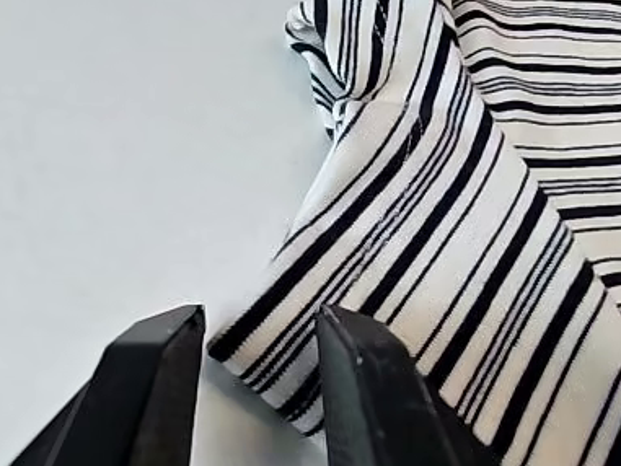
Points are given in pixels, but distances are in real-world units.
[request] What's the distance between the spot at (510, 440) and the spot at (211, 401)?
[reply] about 2.6 inches
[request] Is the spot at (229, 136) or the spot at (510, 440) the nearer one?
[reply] the spot at (510, 440)
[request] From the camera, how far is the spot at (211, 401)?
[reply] about 4.0 inches
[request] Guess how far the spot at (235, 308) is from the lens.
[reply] about 4.4 inches
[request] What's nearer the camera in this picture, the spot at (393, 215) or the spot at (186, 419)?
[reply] the spot at (186, 419)
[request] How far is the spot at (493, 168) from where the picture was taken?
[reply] about 5.9 inches
